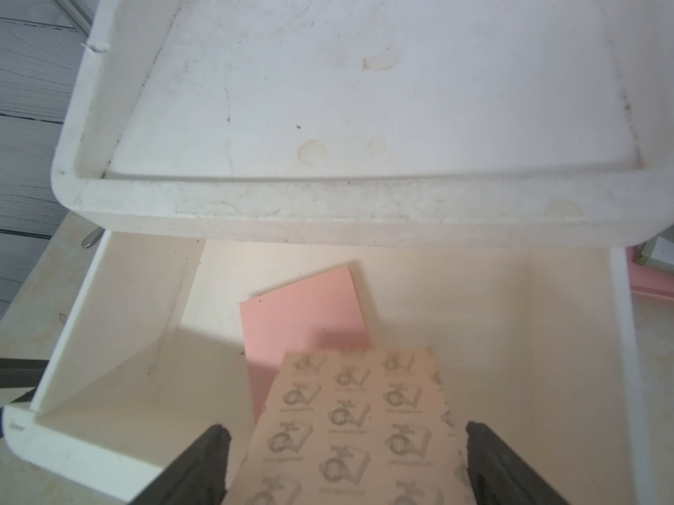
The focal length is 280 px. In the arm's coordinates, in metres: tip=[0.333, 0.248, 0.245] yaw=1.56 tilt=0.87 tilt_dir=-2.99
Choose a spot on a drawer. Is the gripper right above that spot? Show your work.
Drawer: at (344, 210)
Spot straight below the gripper: (351, 425)
Error right in the picture ≈ 0.000 m
Error up in the picture ≈ 0.067 m
Picture right, in the arm's axes = (cos(yaw), sin(yaw)) = (cos(1.56), sin(1.56)) = (0.011, 1.000)
Picture up, in the arm's axes = (-sin(yaw), cos(yaw)) = (-1.000, 0.011)
Move = error right × picture right + error up × picture up = 0.000 × (0.011, 1.000) + 0.067 × (-1.000, 0.011) = (-0.067, 0.001) m
Goal = tip + move = (0.333, 0.248) + (-0.067, 0.001) = (0.266, 0.249) m
Distance to move = √((-0.067)² + 0.001²) = 0.067 m
Lined up (within 0.02 m)? 0.067 ≥ 0.02, so no
